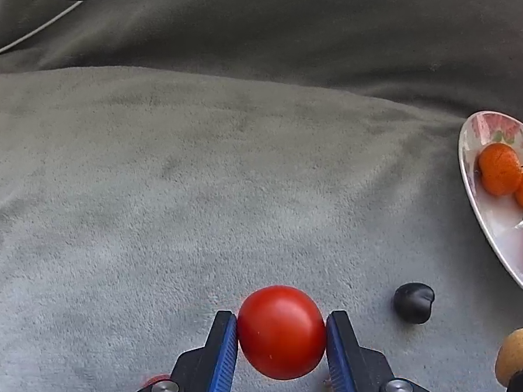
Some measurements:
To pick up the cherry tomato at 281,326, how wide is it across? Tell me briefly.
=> About 28 mm.
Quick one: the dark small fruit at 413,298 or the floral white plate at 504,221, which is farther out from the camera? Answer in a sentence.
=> The floral white plate is further away.
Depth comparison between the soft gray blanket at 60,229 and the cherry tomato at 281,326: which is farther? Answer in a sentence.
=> The soft gray blanket is further away.
